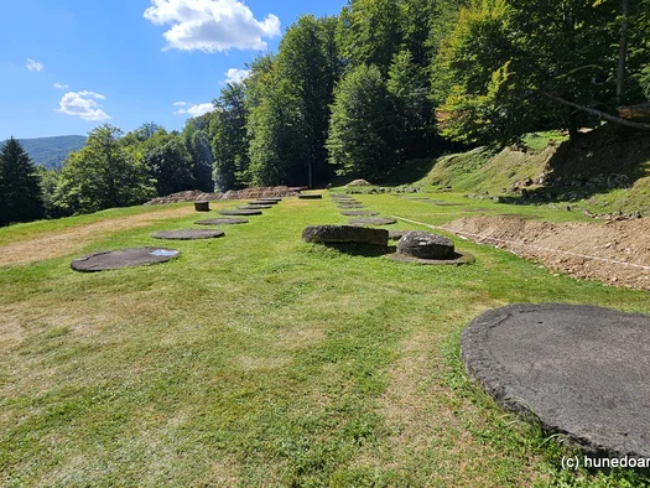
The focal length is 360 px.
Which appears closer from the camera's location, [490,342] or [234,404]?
[234,404]

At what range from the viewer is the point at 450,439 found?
2162 millimetres

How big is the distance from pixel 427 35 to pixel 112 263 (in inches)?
1922

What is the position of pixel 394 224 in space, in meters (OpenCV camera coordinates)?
(2.01, -0.55, 10.37)

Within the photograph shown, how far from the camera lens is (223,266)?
611 centimetres

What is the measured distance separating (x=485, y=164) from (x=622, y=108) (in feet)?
34.9

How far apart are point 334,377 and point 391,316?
1355mm

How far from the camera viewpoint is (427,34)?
44121 millimetres

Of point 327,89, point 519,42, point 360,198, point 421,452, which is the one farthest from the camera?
point 327,89

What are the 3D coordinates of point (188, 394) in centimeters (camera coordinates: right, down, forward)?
(-97, 108, 259)

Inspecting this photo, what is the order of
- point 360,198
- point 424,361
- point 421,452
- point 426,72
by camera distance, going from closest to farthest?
point 421,452 < point 424,361 < point 360,198 < point 426,72

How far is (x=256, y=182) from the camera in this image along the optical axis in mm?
45300

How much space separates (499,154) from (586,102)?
28.3 feet

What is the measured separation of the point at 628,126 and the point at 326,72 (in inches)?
1611

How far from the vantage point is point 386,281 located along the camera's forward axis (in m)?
5.20

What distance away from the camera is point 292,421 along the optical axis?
230 cm

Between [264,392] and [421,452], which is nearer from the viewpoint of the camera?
[421,452]

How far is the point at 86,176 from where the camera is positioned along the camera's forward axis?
34.1 metres

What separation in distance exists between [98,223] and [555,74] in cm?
2002

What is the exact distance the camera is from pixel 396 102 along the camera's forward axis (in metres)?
38.9

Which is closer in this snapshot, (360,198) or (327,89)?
(360,198)

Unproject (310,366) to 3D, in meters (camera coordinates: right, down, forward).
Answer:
(-0.12, 1.01, 2.97)

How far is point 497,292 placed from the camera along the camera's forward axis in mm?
4695
